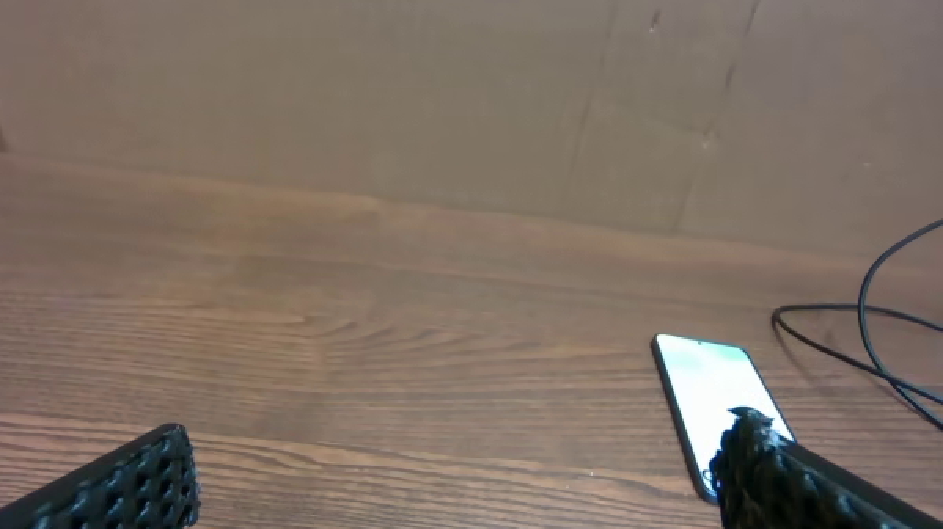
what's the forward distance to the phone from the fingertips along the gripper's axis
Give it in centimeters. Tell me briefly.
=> About 23.6 cm, forward only.
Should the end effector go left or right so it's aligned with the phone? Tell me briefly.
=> Right!
